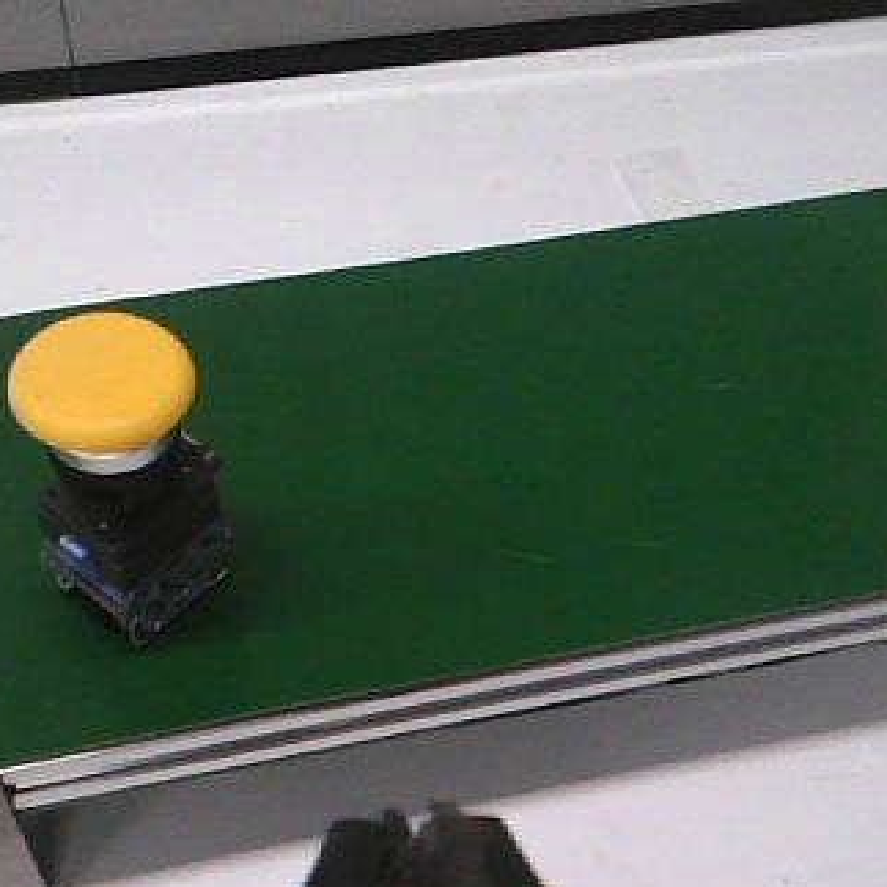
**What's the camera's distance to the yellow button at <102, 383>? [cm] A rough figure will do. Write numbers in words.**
twenty-eight centimetres

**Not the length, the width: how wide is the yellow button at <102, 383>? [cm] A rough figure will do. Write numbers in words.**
four centimetres

